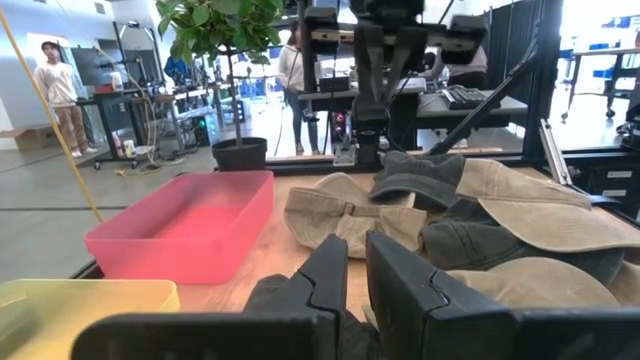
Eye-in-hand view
If the pink bin seen at 147,248 swapped spots with whatever lies at the centre of the frame, would the centre item head left or right? -> Left
To centre the pink bin seen at 147,248 in the next shot, should the wrist yaw left or right? -> Left
